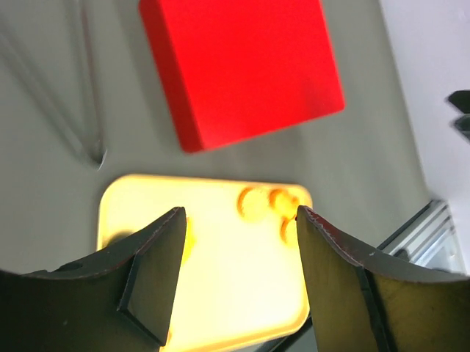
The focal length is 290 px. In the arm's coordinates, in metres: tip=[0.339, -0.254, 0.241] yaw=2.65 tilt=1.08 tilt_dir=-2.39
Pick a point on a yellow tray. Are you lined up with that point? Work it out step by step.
Yellow tray: pixel (240, 297)
Going straight down, the gripper lands at: (146, 211)
Gap right in the picture ≈ 0.133 m
Gap up in the picture ≈ -0.122 m
Picture right, in the arm's axes = (cos(yaw), sin(yaw)) = (cos(2.65), sin(2.65)) = (-0.882, 0.472)
Picture up, in the arm's axes = (-sin(yaw), cos(yaw)) = (-0.472, -0.882)
Move = gap right × picture right + gap up × picture up = 0.133 × (-0.882, 0.472) + (-0.122) × (-0.472, -0.882) = (-0.060, 0.170) m
New position = tip + move = (0.339, -0.254) + (-0.060, 0.170) = (0.279, -0.084) m
Distance to move = √((-0.060)² + 0.170²) = 0.180 m
Lined up (within 0.02 m)? 0.180 ≥ 0.02, so no
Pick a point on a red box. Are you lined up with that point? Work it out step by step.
Red box: pixel (247, 67)
Going straight down, the gripper lands at: (146, 211)
Gap right in the picture ≈ 0.095 m
Gap up in the picture ≈ 0.171 m
Picture right, in the arm's axes = (cos(yaw), sin(yaw)) = (cos(2.65), sin(2.65)) = (-0.882, 0.472)
Picture up, in the arm's axes = (-sin(yaw), cos(yaw)) = (-0.472, -0.882)
Move = gap right × picture right + gap up × picture up = 0.095 × (-0.882, 0.472) + 0.171 × (-0.472, -0.882) = (-0.165, -0.106) m
New position = tip + move = (0.339, -0.254) + (-0.165, -0.106) = (0.174, -0.360) m
Distance to move = √((-0.165)² + (-0.106)²) = 0.196 m
Lined up (within 0.02 m)? 0.196 ≥ 0.02, so no
